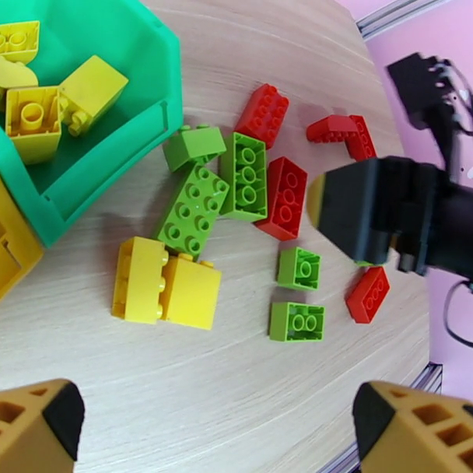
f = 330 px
Input: Would it be wrong to say the gripper is to the right of the yellow brick at (142, 257) in the wrist camera image?
[1] no
[2] yes
Output: 1
Input: In a horizontally flipped copy of this image, which side of the red lego at (264, 113) would the yellow brick at (142, 257) be on, right or left?
[1] right
[2] left
Output: 1
